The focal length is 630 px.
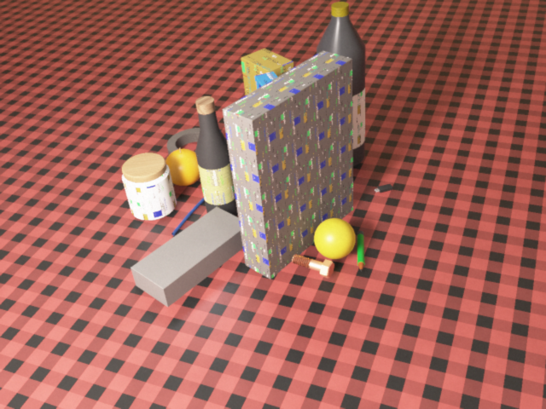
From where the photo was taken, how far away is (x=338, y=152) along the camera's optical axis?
102.6cm

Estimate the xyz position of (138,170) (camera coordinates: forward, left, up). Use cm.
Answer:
(111.3, 23.7, 5.9)

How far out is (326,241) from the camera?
0.999 meters

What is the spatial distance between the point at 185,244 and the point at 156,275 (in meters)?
0.078

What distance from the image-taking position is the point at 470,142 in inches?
50.24

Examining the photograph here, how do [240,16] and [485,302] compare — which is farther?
[240,16]

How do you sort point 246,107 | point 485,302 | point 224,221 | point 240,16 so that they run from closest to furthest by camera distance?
point 246,107 < point 485,302 < point 224,221 < point 240,16

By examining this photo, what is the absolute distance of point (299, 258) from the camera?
101.9 centimetres

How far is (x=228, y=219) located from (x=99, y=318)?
26.4 centimetres

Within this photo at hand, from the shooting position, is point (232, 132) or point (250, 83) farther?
point (250, 83)

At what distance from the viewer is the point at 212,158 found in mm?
1054

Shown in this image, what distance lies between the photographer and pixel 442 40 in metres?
1.670

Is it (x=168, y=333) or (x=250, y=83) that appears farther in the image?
(x=250, y=83)

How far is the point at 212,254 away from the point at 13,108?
834 mm

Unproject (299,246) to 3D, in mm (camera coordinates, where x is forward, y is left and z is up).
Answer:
(1040, -43, -70)

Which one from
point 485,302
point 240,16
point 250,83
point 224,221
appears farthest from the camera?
point 240,16

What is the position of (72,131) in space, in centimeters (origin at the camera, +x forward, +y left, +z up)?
(144.7, 46.1, 16.7)

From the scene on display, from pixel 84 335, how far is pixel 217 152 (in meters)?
0.358

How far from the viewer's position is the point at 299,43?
5.686 feet

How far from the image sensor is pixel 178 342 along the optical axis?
924mm

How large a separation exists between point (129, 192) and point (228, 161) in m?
0.195

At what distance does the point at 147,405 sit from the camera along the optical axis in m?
0.843

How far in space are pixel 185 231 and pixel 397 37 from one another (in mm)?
946
